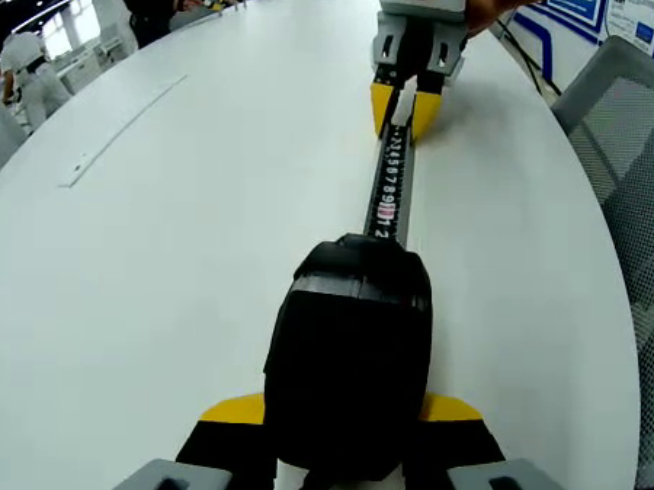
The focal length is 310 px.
How far into the scene is the blade at pixel (390, 178), counting from the camera?
Answer: 21.7cm
What's the range from the camera to the spot at pixel (445, 281)?
Answer: 17.0cm
How much distance separates the camera from the spot at pixel (323, 179)?
Answer: 23.4cm
How far is the case at pixel (346, 349) to the blade at pixel (390, 178)?
Answer: 17.0cm
How far back from the lens is the case at pixel (346, 349)?
Answer: 6.9cm
From the camera, how far is the spot at pixel (196, 42)?
Answer: 65.2cm
Which sits closer to the camera, the spot at pixel (369, 125) or the spot at pixel (157, 134), in this frame?
Answer: The spot at pixel (369, 125)
So how far is the spot at pixel (96, 156) from the spot at pixel (445, 281)?
Answer: 44.4cm
